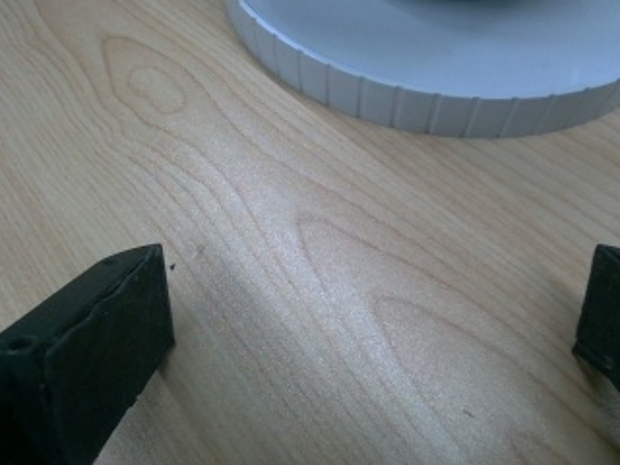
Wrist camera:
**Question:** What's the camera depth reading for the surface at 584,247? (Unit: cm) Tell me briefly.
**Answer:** Roughly 10.0cm.

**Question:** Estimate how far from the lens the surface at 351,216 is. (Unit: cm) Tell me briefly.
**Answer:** Maybe 10.8cm.

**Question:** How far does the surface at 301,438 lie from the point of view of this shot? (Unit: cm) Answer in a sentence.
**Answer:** It's 8.6cm away.

